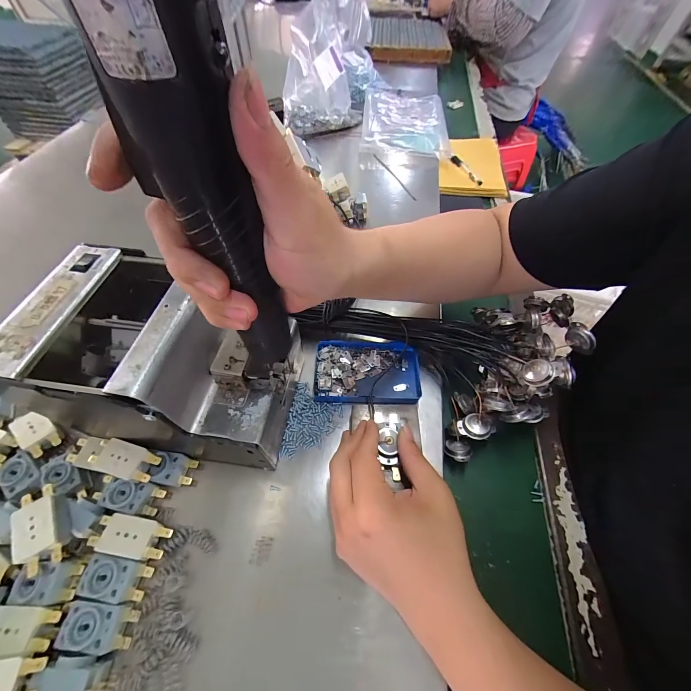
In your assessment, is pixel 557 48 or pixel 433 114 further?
pixel 557 48

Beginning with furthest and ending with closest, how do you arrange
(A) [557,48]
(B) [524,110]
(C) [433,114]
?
(B) [524,110] > (A) [557,48] > (C) [433,114]

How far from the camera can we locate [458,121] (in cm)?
85.5

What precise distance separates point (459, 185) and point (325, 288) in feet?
1.839

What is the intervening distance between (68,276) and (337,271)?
214 mm

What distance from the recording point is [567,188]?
26.8 centimetres

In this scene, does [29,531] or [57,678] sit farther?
[29,531]

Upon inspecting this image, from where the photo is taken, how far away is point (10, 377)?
18.4cm

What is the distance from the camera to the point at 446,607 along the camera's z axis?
18.6 centimetres

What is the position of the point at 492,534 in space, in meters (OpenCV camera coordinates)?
(0.137, 0.176, 0.283)

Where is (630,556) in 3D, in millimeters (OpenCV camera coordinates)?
(258, 191, 276)

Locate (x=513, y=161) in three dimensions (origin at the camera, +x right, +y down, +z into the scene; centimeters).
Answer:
(77.8, -85.2, 140.8)

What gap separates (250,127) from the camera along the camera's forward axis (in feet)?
0.339

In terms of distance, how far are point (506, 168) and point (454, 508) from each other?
166.0 centimetres

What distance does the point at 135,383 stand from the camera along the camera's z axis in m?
0.182

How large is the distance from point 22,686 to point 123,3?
13.94 inches

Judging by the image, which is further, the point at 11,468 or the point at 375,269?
the point at 11,468

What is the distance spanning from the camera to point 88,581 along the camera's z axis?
23.0 centimetres

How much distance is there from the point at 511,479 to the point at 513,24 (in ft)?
4.601

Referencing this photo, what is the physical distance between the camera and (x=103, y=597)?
0.225 m

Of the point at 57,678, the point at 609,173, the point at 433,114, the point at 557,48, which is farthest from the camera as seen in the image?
the point at 557,48

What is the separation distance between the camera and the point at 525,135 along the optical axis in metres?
1.392

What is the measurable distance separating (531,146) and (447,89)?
611 millimetres
